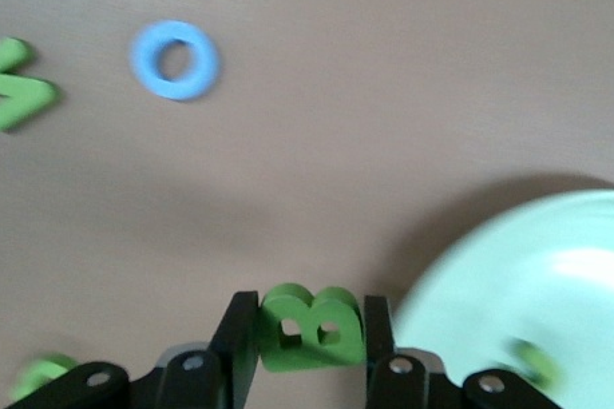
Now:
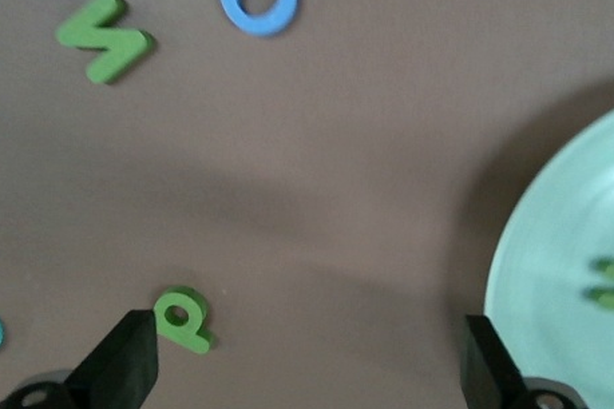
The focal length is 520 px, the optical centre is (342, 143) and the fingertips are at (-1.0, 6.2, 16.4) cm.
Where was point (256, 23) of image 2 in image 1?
[172, 86]
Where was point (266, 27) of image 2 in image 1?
[182, 91]
